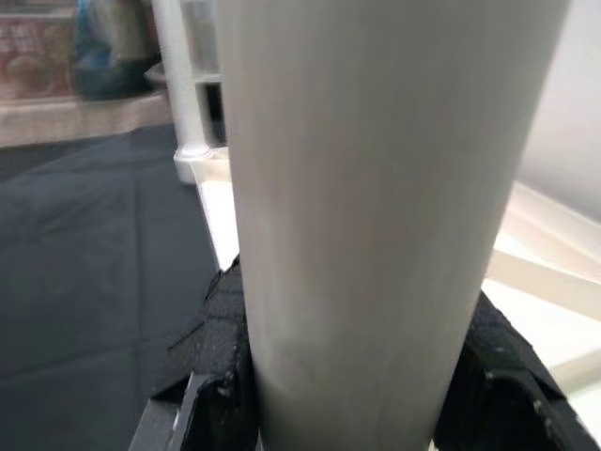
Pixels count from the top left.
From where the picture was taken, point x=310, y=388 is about 58mm away.
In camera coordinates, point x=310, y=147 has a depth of 49mm.
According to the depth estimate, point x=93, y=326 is 282mm from the camera.
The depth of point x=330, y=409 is 59mm.
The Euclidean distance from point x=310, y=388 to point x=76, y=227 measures 420mm.
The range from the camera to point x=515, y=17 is 42mm.
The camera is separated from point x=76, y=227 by 402mm.
